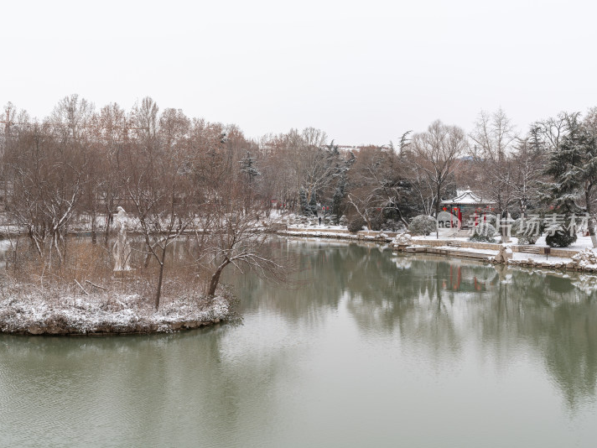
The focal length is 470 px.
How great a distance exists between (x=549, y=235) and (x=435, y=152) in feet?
48.1

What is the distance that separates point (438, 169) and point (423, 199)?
2.66m

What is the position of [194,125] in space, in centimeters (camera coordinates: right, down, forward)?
(-1035, -984, 4713)

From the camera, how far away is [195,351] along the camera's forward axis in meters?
10.4

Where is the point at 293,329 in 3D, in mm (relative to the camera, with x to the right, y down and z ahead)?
(-146, 2791, 12578)

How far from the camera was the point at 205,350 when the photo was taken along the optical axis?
1050cm

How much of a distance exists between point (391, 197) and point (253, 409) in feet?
99.7

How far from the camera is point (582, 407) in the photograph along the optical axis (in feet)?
26.9

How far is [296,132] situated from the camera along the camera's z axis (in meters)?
56.4

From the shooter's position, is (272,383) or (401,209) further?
(401,209)

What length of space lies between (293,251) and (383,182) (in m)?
11.6

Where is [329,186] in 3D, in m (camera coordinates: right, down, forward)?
(3.20, -3.91, 49.75)

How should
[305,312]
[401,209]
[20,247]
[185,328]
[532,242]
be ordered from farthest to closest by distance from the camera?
[401,209] → [532,242] → [20,247] → [305,312] → [185,328]

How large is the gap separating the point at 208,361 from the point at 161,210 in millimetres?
7645

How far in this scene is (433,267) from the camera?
24.6 meters

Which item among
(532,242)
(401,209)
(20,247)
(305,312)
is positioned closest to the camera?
(305,312)

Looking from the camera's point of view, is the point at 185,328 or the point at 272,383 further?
the point at 185,328

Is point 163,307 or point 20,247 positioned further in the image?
point 20,247

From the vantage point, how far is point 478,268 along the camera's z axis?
23997 mm

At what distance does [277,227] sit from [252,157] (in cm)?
3597

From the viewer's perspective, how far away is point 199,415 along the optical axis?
7.48 m

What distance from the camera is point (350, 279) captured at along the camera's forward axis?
2078cm

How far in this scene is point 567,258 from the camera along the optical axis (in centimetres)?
2344
